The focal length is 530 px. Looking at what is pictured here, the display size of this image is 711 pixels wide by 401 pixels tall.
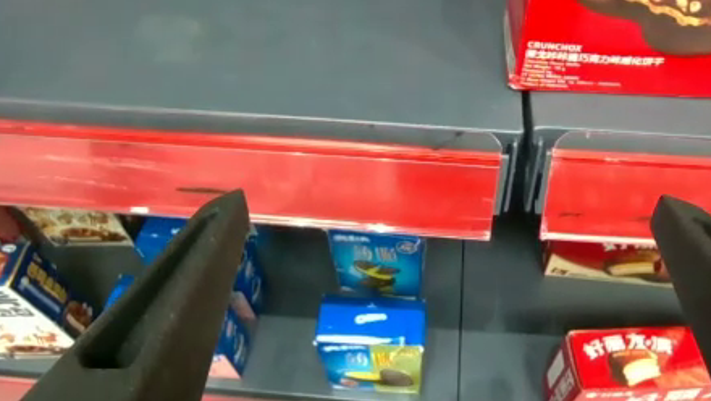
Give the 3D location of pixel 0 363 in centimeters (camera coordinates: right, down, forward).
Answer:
(-38.5, 17.9, 61.4)

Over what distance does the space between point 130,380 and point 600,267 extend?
0.60 metres

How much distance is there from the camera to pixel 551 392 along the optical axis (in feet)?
1.65

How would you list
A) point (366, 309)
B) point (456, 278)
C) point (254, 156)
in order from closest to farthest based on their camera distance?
1. point (254, 156)
2. point (366, 309)
3. point (456, 278)

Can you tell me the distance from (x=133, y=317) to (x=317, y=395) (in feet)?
1.68

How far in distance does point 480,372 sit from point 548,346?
0.08m

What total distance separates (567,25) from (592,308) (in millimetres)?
466

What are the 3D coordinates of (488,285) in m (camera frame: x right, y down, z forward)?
(0.159, 0.101, 0.610)

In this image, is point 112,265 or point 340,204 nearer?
point 340,204

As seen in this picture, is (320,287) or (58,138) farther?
(320,287)

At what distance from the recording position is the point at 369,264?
0.56 metres

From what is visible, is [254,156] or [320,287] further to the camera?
[320,287]

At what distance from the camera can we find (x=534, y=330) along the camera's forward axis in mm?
572

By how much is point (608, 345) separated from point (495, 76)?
0.32m

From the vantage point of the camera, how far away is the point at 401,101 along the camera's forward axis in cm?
23.3

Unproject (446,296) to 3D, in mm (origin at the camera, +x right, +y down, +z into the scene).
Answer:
(108, 113, 609)

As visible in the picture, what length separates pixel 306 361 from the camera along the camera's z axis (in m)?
0.59

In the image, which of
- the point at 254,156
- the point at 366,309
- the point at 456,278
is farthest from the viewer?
the point at 456,278

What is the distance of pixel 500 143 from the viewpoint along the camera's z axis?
220 mm

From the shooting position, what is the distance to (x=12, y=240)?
672mm

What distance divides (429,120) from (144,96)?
12.7cm

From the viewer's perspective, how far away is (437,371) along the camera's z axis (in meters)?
0.56

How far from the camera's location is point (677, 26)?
190 millimetres
